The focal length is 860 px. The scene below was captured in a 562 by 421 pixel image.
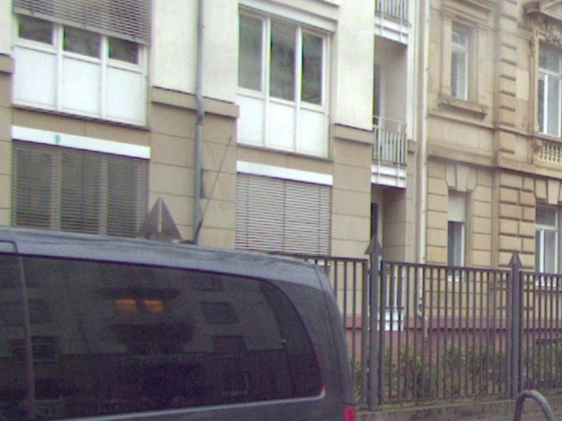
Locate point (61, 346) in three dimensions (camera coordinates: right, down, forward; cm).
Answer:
(-72, 45, 308)

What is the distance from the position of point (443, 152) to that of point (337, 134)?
9.11ft

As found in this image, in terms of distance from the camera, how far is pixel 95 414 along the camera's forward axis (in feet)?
10.2

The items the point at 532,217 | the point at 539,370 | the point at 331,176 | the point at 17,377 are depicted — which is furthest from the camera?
the point at 532,217

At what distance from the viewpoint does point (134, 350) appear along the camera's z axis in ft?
10.4

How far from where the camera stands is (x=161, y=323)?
3.25m

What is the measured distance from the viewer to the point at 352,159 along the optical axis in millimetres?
17523

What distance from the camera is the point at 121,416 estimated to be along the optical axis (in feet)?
10.1

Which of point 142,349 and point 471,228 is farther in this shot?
point 471,228

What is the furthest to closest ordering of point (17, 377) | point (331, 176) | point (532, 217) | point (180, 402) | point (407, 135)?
point (532, 217)
point (407, 135)
point (331, 176)
point (180, 402)
point (17, 377)

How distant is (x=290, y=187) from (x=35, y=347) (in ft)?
45.1

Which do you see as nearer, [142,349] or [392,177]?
[142,349]

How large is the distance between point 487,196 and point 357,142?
3.86 metres

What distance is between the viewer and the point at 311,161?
55.8 feet

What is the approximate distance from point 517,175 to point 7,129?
1120 centimetres

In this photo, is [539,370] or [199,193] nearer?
[539,370]

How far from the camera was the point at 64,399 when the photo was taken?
3.01 metres

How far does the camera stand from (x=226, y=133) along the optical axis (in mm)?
16033

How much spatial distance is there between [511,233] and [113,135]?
9482mm

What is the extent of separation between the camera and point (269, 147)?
54.1ft

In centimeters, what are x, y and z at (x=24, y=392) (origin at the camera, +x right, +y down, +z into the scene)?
(-82, 58, 298)

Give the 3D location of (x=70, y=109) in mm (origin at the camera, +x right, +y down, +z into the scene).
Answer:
(-3199, -1480, 14785)

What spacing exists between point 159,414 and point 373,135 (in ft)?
49.1
